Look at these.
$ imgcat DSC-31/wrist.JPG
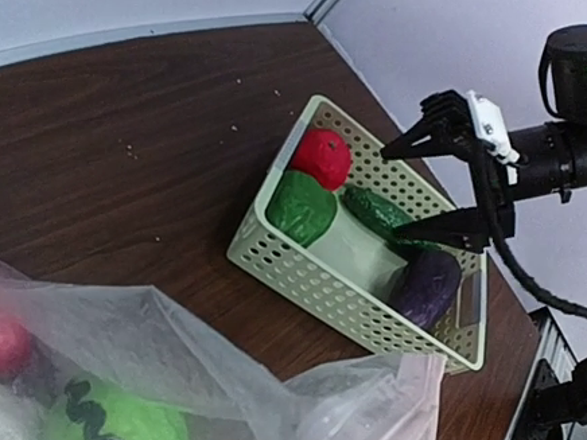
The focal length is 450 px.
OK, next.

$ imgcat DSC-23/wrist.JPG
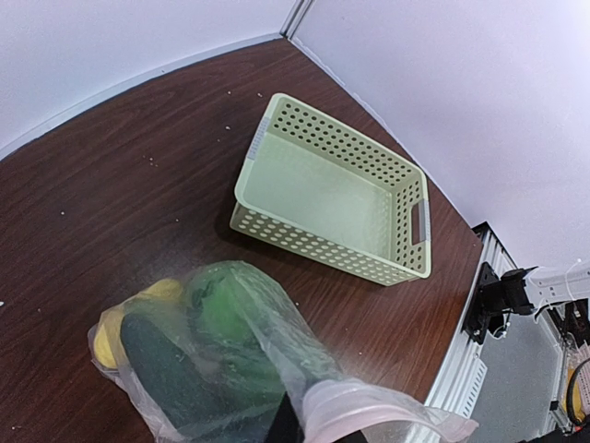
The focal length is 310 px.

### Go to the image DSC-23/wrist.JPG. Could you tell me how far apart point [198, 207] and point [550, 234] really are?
The estimated distance from point [550, 234] to point [198, 207] is 0.784 m.

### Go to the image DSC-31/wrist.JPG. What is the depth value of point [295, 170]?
Point [295, 170] has a depth from the camera of 0.483 m.

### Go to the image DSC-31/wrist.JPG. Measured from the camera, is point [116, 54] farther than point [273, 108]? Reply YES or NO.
NO.

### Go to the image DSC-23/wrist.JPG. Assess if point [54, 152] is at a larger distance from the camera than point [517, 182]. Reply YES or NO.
NO.

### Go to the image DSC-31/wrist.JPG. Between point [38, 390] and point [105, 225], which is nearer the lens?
For point [105, 225] versus point [38, 390], closer to the camera is point [38, 390].

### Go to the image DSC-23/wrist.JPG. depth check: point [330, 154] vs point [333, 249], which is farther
Between point [333, 249] and point [330, 154], the one that lies farther from the camera is point [330, 154].

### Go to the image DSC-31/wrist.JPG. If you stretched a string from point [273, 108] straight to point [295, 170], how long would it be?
The segment joining point [273, 108] and point [295, 170] has a length of 0.134 m.

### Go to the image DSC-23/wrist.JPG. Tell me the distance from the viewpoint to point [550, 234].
The camera is separated from point [550, 234] by 0.606 m.

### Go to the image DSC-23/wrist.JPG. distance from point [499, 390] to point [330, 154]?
Point [330, 154] lies at a distance from point [499, 390] of about 0.604 m.

